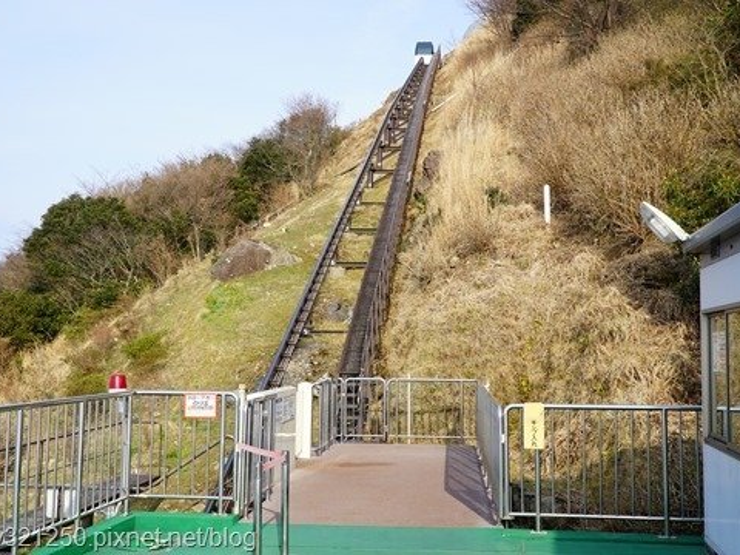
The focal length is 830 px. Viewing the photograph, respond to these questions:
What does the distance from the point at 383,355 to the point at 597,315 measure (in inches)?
173

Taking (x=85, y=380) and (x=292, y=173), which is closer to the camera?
(x=85, y=380)

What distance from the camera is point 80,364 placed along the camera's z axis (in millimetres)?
20645

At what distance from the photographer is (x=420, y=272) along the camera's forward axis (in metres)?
17.2

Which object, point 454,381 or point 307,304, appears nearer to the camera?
point 454,381

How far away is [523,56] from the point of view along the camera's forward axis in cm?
2820

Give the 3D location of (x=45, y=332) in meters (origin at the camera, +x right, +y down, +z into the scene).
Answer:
(-10.46, 1.76, 26.96)

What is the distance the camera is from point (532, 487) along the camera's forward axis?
1028cm

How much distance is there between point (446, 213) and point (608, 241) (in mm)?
4348

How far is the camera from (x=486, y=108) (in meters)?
24.2

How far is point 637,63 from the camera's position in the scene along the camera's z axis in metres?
17.9

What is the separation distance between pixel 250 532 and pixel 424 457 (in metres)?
4.17

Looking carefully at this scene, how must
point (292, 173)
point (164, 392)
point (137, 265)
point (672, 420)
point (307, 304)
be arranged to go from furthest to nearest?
point (292, 173), point (137, 265), point (307, 304), point (672, 420), point (164, 392)

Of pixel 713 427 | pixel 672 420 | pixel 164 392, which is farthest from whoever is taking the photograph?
pixel 672 420

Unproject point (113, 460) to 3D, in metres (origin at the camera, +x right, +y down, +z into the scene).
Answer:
(-2.40, 1.71, 7.81)

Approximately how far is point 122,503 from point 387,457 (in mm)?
4166

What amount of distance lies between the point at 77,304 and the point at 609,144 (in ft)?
67.3

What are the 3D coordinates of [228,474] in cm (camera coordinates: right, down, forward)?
(-178, 248, 1052)

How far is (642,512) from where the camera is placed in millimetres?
8872

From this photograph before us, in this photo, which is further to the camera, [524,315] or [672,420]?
[524,315]

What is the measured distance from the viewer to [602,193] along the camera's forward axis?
570 inches

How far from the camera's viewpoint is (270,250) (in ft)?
71.1

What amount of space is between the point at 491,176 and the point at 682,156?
600 cm
